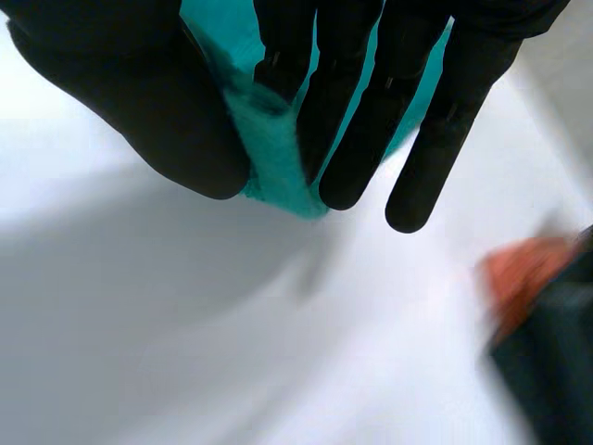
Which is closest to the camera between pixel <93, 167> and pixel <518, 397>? pixel <93, 167>
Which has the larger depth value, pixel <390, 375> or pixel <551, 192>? pixel <551, 192>
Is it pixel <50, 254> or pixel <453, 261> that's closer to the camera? pixel <50, 254>
